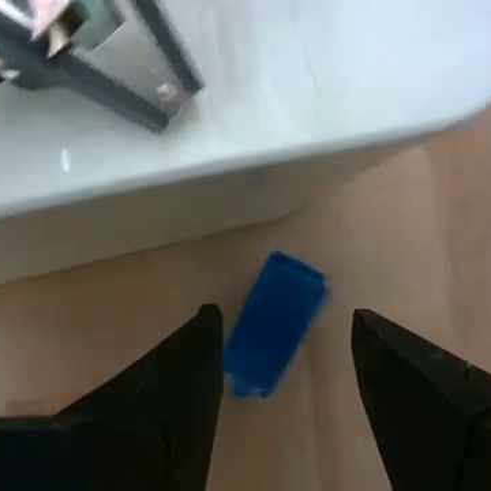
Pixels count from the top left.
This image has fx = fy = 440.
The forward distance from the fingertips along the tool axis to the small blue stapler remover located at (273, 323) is 25 millimetres.
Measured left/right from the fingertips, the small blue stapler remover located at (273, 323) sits 3 millimetres to the left.
